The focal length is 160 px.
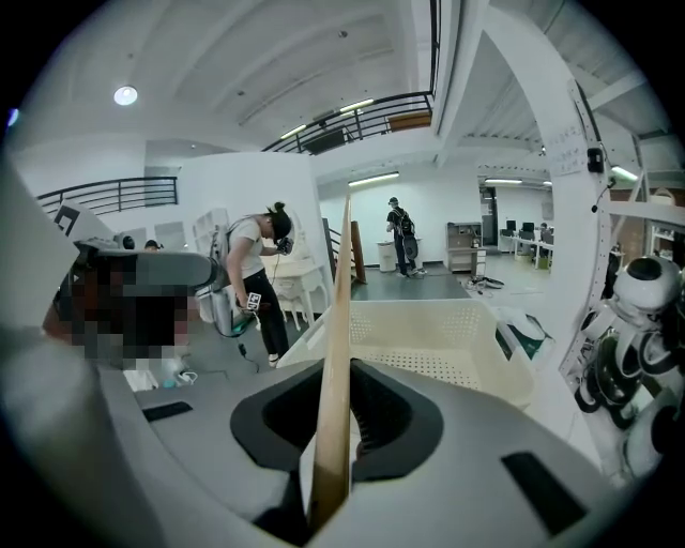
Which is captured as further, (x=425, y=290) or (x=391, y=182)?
(x=391, y=182)

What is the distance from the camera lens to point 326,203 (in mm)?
4277

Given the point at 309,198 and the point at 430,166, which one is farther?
the point at 430,166

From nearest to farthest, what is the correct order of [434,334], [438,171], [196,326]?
[434,334], [196,326], [438,171]

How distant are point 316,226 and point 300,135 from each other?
120.66 inches

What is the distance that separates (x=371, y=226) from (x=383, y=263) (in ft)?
3.573

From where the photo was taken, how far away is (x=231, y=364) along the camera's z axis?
5.325 ft

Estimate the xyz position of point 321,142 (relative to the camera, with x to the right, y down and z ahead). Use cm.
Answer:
(-46.6, -299.5, 292.4)

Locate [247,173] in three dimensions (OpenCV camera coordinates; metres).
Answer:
(-1.323, -1.456, 1.820)

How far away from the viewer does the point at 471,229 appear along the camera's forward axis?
3299mm

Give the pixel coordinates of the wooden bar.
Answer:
[340, 320]

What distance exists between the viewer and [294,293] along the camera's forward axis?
1669mm

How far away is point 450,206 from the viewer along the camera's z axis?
3.376 meters

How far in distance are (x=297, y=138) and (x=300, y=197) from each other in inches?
102.10

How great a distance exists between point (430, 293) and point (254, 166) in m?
3.263

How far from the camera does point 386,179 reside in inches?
143.21

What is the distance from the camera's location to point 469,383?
0.797ft

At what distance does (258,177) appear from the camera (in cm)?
178.5
